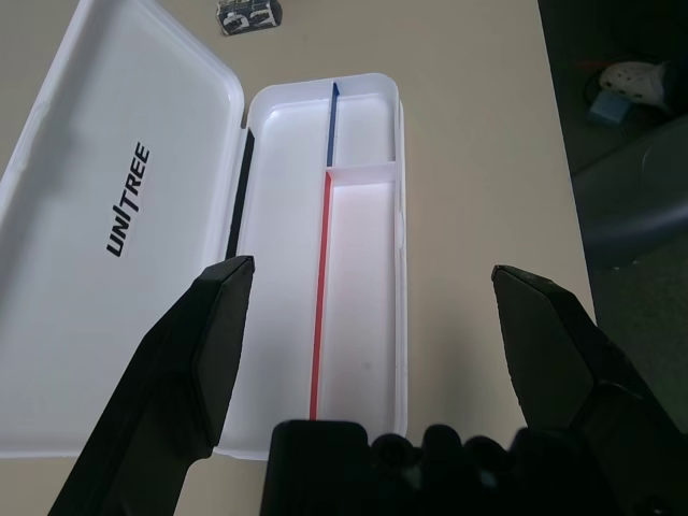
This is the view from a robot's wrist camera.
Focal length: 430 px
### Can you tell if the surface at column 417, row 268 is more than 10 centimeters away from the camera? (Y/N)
Y

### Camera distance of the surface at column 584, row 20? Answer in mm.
It's 1127 millimeters away.

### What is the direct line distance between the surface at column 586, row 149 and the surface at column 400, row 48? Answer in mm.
I'd say 920 millimeters.

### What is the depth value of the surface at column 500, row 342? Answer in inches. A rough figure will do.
The depth is 7 inches.

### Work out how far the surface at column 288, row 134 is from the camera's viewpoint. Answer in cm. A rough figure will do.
24 centimeters or so.

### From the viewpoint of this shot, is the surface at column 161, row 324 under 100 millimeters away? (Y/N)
Y

